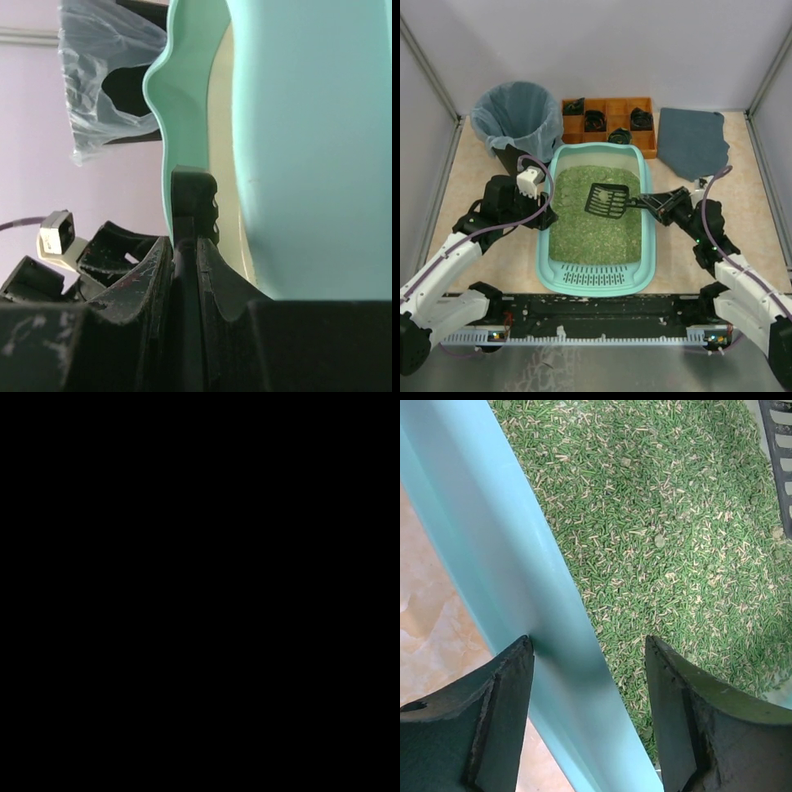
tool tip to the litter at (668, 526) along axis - 14.7 cm
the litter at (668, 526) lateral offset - 6.6 cm right
